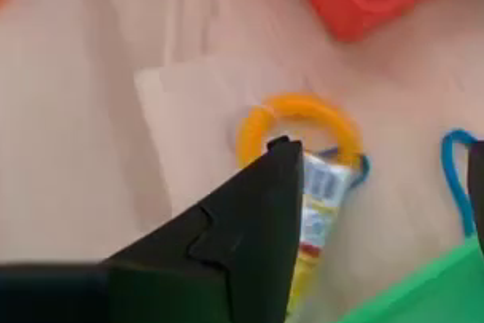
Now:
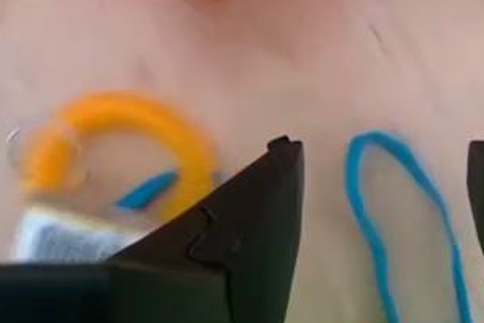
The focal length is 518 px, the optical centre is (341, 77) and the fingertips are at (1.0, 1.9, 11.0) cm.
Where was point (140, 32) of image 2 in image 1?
[305, 63]
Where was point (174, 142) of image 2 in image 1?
[336, 128]
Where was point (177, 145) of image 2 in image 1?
[338, 130]
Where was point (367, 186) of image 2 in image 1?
[454, 167]
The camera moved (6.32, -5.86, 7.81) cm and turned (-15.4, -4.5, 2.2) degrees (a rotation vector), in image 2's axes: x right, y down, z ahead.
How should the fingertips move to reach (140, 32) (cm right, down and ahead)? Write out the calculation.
Match in image 1: (305, 63)
Lens distortion: small
With the camera's turn undone = (305, 63) rotated by (15.4, 4.5, -2.2) degrees = (342, -80)
Disparity in x = 342 - 140 = 202 px
Pixels from centre = 342 - 341 = 1 px
Depth = (focal length * move right - pixels from centre * move ahead) / disparity = (518 * 6.32 - 1 * 7.81) / 202 = (3273.76 - 7.81) / 202 = 3265.95 / 202 = 16.2 cm
Right of the camera = (x - centre x) * depth / focal length = (140 - 341) * 16.2 / 518 = -6.3 cm
Down from the camera = (y - centre y) * depth / focal length = (32 - 77) * 16.2 / 518 = -1.4 cm
From the fingertips = (right, down, depth) - fingertips = (-6.3, -1.4, 16.2) - (1.0, 1.9, 11.0) = (-7.3, -3.3, 5.2) cm
Is that point where the fingertips would close? no
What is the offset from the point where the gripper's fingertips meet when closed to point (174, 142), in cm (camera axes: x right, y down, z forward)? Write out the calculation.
Match in image 1: (336, 128)
Lens distortion: small
With the camera's turn undone = (336, 128) rotated by (15.4, 4.5, -2.2) degrees = (376, -13)
Disparity in x = 376 - 174 = 202 px
Pixels from centre = 376 - 341 = 35 px
Depth = (focal length * move right - pixels from centre * move ahead) / disparity = (518 * 6.32 - 35 * 7.81) / 202 = (3273.76 - 273.35) / 202 = 3000.41 / 202 = 14.9 cm
Right of the camera = (x - centre x) * depth / focal length = (174 - 341) * 14.9 / 518 = -4.8 cm
Down from the camera = (y - centre y) * depth / focal length = (142 - 77) * 14.9 / 518 = 1.9 cm
From the fingertips = (right, down, depth) - fingertips = (-4.8, 1.9, 14.9) - (1.0, 1.9, 11.0) = (-5.8, 0.0, 3.9) cm
Is that point where the fingertips would close? no
